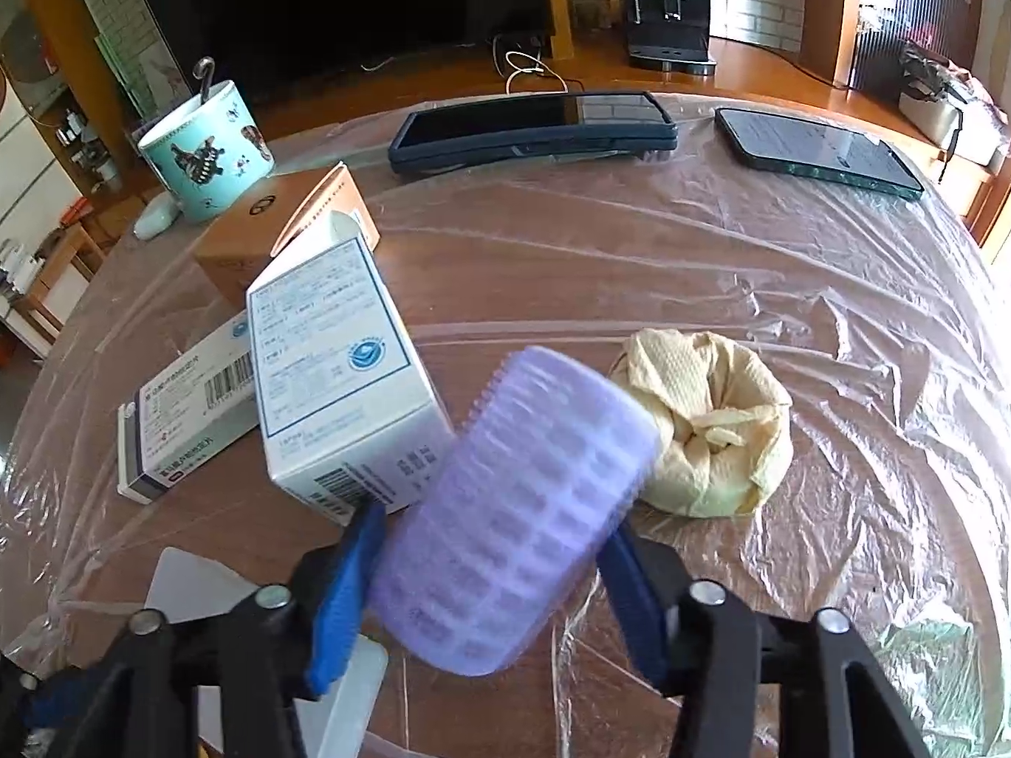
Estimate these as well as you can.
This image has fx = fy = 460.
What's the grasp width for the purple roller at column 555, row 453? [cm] 3.7 centimetres
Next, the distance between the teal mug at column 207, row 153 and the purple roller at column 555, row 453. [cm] 29.9 centimetres
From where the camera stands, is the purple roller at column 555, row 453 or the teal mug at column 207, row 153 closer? the purple roller
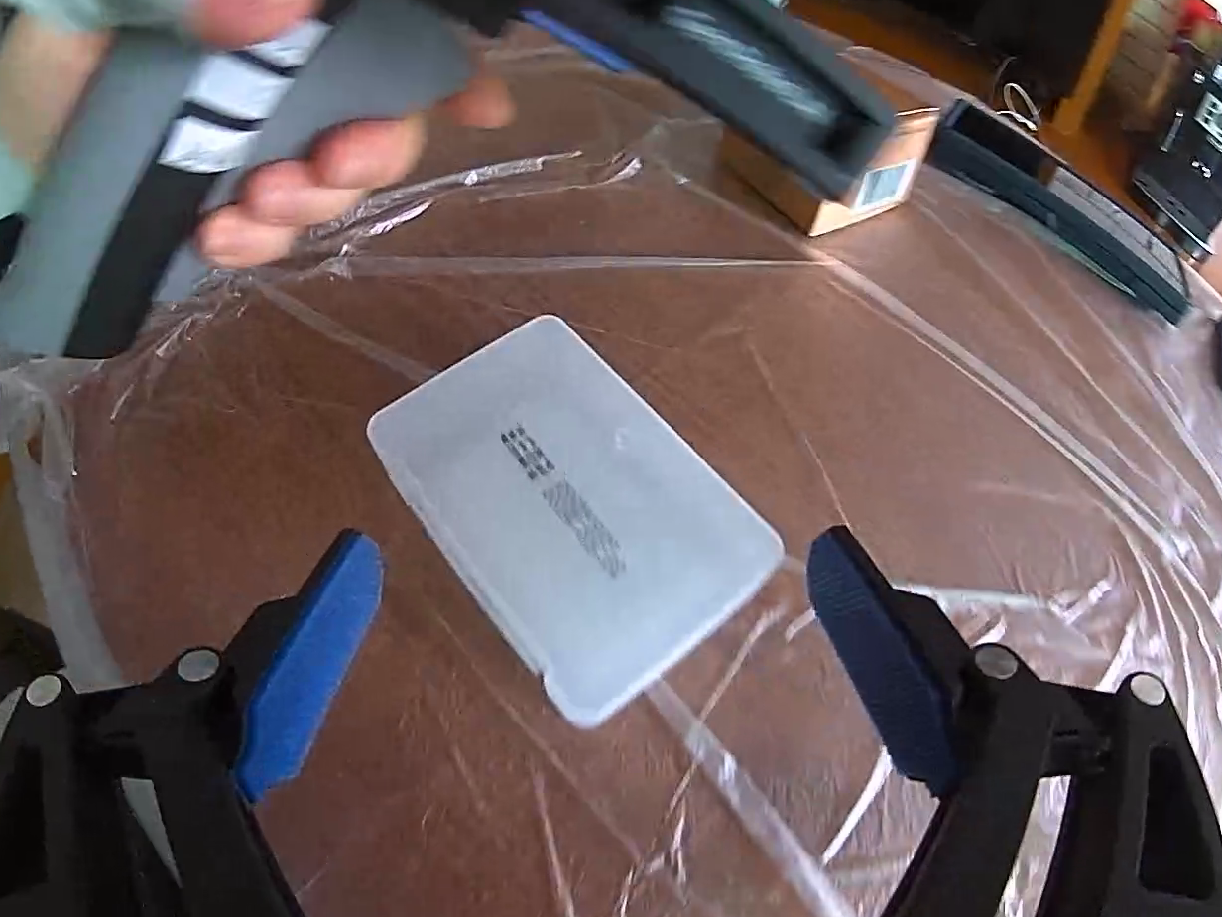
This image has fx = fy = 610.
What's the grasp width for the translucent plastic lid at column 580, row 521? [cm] 5.3 centimetres
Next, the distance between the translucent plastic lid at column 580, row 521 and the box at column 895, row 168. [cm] 17.6 centimetres
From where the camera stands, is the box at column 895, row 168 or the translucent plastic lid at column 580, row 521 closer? the translucent plastic lid
